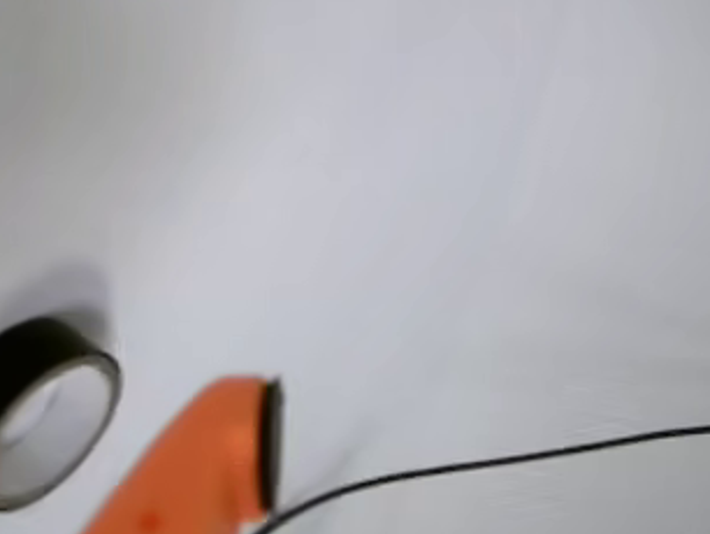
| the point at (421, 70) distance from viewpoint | 34.8cm |
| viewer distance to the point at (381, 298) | 46.3cm |
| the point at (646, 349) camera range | 60.0cm |
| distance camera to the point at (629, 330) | 60.0cm |
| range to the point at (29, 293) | 20.4cm |
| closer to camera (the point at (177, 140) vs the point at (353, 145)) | the point at (177, 140) |
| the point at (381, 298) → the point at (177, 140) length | 25.3cm |
